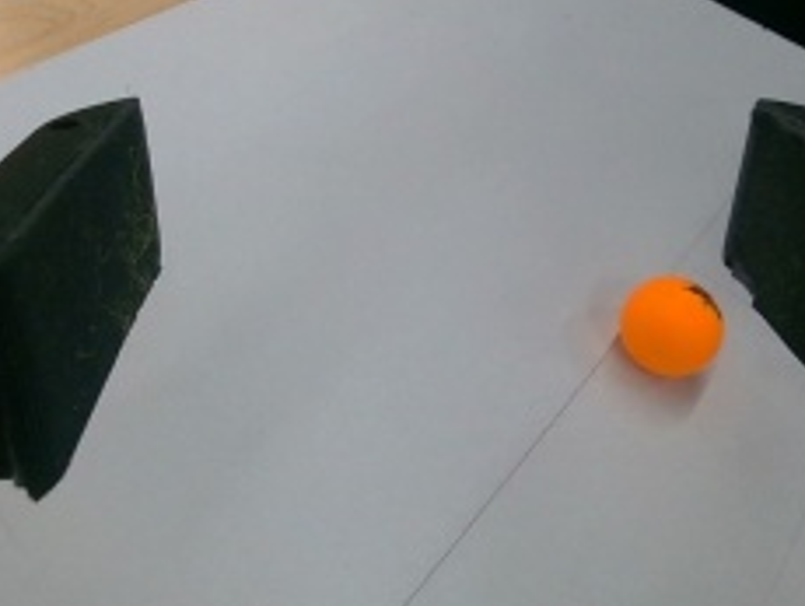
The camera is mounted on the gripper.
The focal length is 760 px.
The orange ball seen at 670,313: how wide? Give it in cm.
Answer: 3.8 cm
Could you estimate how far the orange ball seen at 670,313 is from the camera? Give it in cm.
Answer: 29.4 cm
